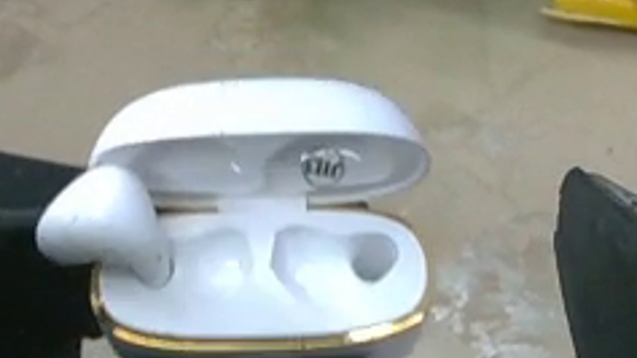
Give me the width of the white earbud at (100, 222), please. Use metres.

Just about 0.017 metres.

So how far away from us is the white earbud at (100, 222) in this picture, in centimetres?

Close to 15.6 centimetres.

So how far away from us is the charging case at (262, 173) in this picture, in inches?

Roughly 6.5 inches from the viewpoint.

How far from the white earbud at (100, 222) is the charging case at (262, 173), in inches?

The distance is about 1.0 inches.

